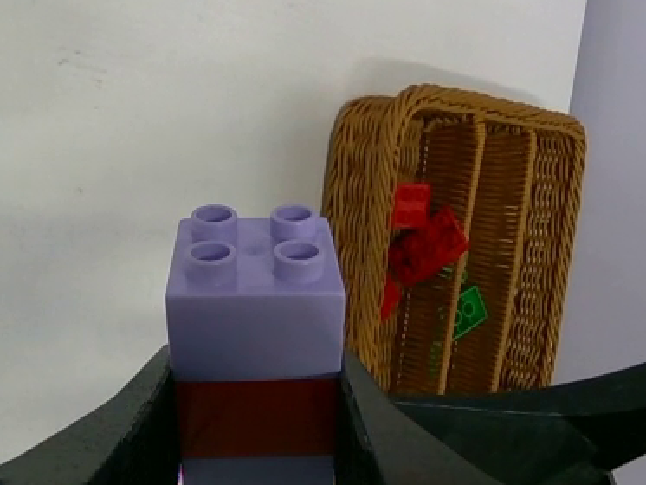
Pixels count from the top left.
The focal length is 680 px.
[request] Which is nearer to us in this shot, the surface at (575, 141) or the surface at (284, 413)?
(A) the surface at (575, 141)
(B) the surface at (284, 413)
[reply] B
[request] In this picture, how far from the camera is the surface at (148, 310)?
(A) 86 cm
(B) 40 cm
[reply] B
[request] Is the camera closer to the surface at (513, 32) than to the surface at (146, 135)?
(A) Yes
(B) No
[reply] B
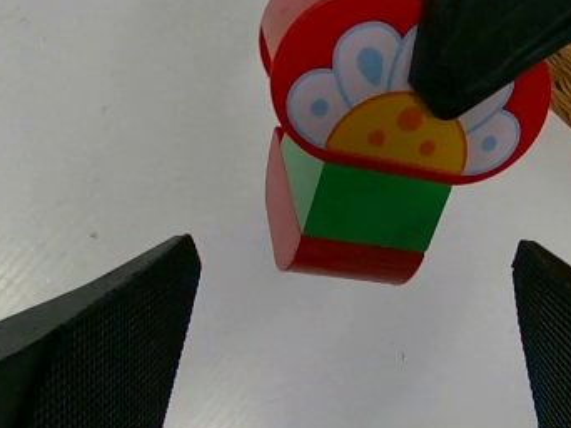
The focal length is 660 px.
[request] Which is nearer to us in this shot, the surface at (525, 106) or the surface at (12, 286)?
(A) the surface at (525, 106)
(B) the surface at (12, 286)
[reply] A
[request] In this picture, how far from the camera is the surface at (22, 131)?
(A) 9 cm
(B) 4 cm
(C) 17 cm
(D) 34 cm
[reply] D
[request] Is the camera closer to the surface at (313, 34) than to the surface at (306, 316)?
(A) Yes
(B) No
[reply] A
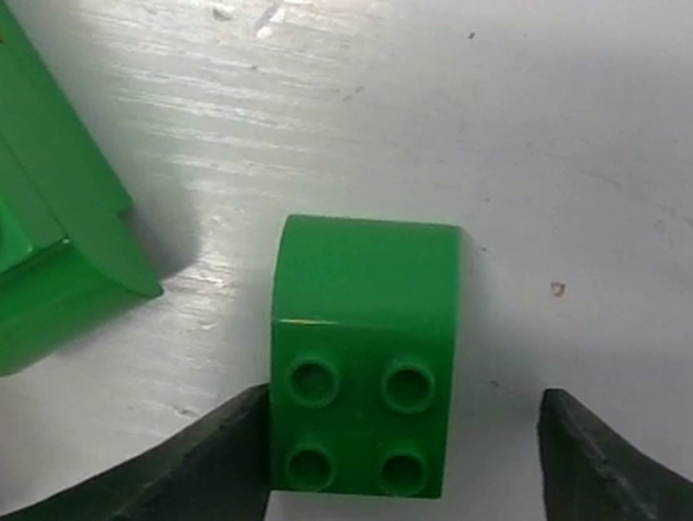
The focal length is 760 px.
[request] In this picture, how far from the camera is the surface at (238, 182)?
(A) 58 cm
(B) 28 cm
(C) 14 cm
[reply] C
